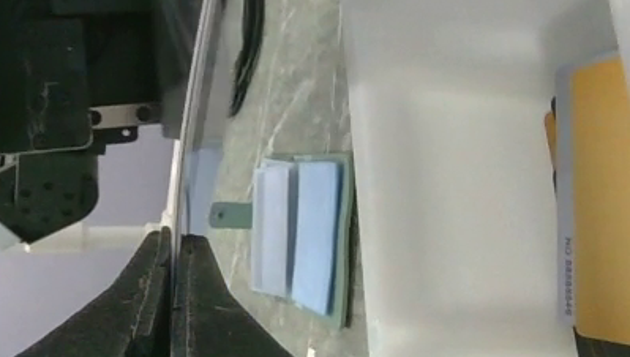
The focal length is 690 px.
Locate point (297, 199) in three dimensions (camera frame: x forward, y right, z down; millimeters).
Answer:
(475, -14, 14)

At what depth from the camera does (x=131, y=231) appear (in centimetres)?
78.4

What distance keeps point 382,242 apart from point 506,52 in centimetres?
9.1

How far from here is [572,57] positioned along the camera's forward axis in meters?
0.258

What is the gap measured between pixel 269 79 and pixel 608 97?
0.374 meters

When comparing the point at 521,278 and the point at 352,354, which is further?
the point at 352,354

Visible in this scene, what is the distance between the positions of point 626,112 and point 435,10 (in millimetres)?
69

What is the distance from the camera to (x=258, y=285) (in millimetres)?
517

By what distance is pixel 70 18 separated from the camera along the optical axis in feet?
0.788

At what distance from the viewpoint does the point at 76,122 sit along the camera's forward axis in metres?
0.238

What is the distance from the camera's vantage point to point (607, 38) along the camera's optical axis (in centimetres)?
24.2

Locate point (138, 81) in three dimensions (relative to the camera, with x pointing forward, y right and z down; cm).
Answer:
(26.1, -7.0, -3.8)

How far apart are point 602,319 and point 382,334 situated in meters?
0.066

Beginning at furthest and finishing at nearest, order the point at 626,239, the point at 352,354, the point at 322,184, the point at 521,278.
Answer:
the point at 322,184, the point at 352,354, the point at 521,278, the point at 626,239

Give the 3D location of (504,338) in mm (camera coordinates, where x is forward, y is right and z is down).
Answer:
(234, 59, 51)

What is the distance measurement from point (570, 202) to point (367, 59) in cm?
8.1

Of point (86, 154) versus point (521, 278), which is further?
point (86, 154)

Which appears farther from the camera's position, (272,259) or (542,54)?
(272,259)

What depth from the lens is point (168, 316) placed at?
0.313 feet

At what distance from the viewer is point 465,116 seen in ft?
0.823

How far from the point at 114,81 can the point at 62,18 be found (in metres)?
0.031

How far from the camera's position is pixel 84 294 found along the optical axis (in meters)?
0.916

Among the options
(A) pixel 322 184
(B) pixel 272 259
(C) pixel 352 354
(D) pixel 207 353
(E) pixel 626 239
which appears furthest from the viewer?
(B) pixel 272 259
